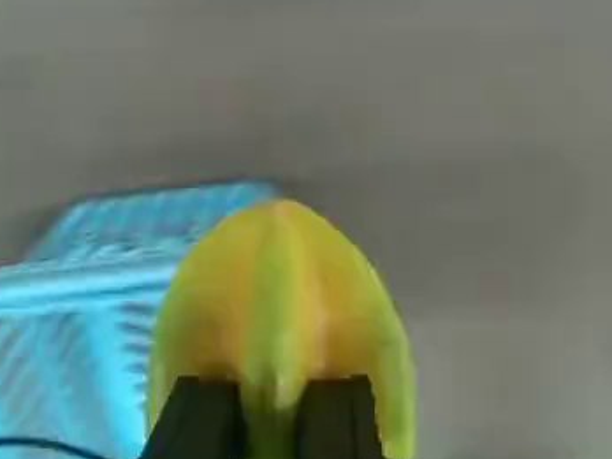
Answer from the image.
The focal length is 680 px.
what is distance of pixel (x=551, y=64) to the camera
48.8 cm
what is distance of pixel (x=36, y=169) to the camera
51.2 cm
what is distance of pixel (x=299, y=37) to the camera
47.2 cm
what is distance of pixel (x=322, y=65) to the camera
48.2 cm
